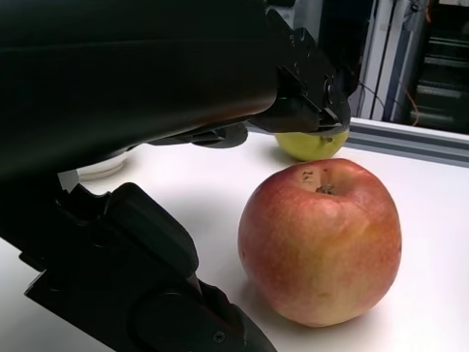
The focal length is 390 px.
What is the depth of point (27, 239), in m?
0.077
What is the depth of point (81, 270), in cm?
8.2
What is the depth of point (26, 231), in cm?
7.6
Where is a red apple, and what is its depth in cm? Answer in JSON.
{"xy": [320, 240], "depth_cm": 12.6}
